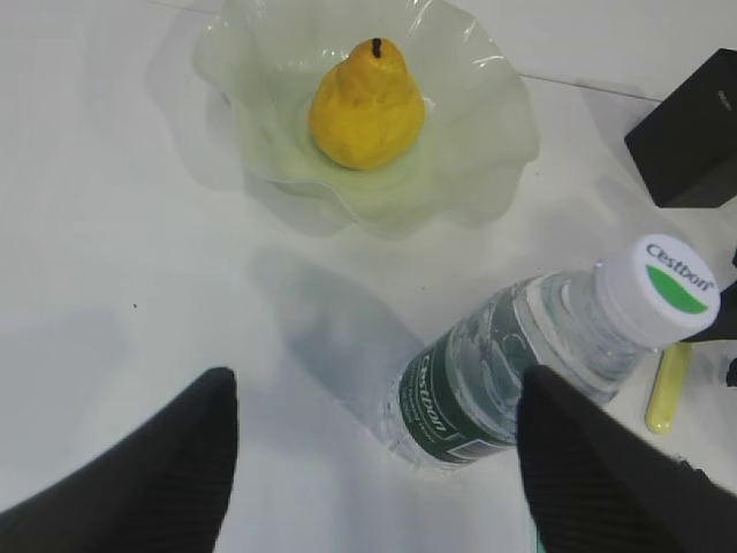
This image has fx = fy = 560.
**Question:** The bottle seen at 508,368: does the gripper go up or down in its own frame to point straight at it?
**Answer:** down

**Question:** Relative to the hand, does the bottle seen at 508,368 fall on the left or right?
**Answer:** right

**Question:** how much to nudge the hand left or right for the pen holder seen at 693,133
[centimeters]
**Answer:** right 24.2

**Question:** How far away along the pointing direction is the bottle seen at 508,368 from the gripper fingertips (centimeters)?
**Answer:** 7.9

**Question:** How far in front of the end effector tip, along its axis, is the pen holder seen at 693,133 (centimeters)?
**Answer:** 34.0

